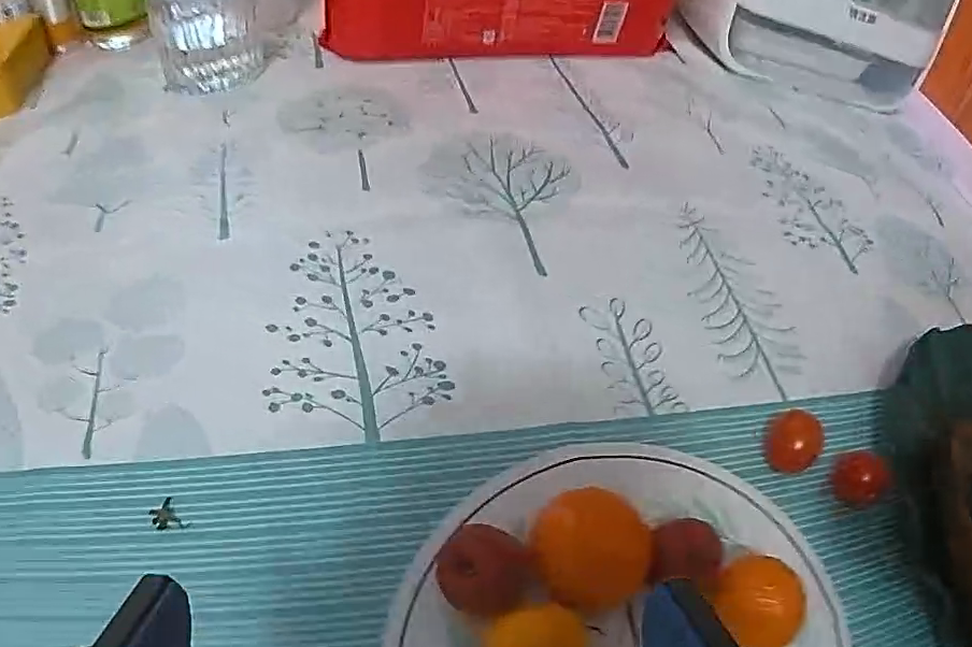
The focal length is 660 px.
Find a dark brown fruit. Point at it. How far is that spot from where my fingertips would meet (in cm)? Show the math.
Where the fingertips would meet: at (406, 582), depth: about 13.1 cm
Dark brown fruit: at (480, 566), depth: about 22.3 cm
Forward = object depth - fingertip depth = 22.3 - 13.1 = 9.2 cm
Right of the fingertips: about 2.5 cm
Down from the fingertips: about 1.9 cm
Straight-line distance = sqrt(forward^2 + right^2 + down^2) = sqrt(9.2^2 + 2.5^2 + 1.9^2) = 9.7 cm
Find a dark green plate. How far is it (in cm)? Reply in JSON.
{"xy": [958, 373], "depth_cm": 29.5}
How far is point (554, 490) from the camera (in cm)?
26.9
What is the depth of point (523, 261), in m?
0.34
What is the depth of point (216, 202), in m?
0.35
